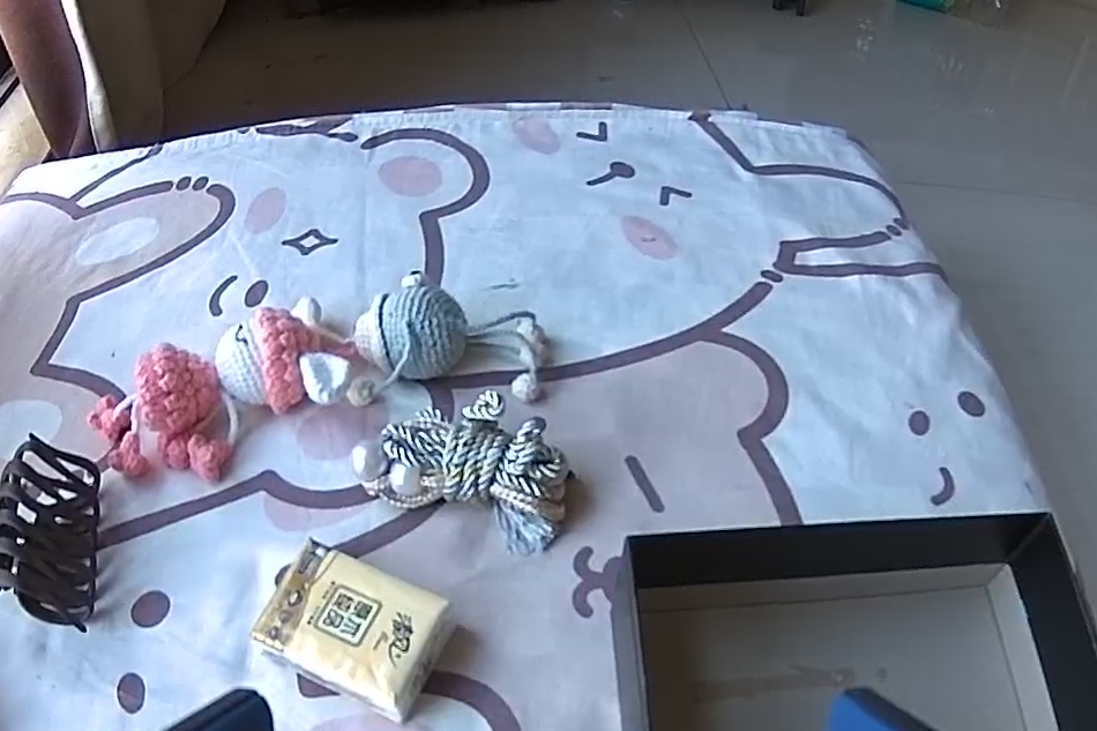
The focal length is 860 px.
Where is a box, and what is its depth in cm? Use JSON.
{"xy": [960, 618], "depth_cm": 37.4}
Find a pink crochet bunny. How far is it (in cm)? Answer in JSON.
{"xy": [178, 398], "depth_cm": 39.3}
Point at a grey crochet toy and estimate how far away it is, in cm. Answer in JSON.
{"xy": [415, 330], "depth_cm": 41.9}
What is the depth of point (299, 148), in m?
0.577
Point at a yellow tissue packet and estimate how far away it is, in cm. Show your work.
Pixel: (344, 623)
Edge pixels: (324, 684), (381, 570)
Apparent span = √((381 - 324)² + (684 - 570)²) = 127 px
Physical span ≈ 5.3 cm
Distance = focal length × physical span / apparent span = 860 × 5.3 / 127 = 35.9 cm
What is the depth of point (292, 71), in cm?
98.9
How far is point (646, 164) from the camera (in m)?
0.575
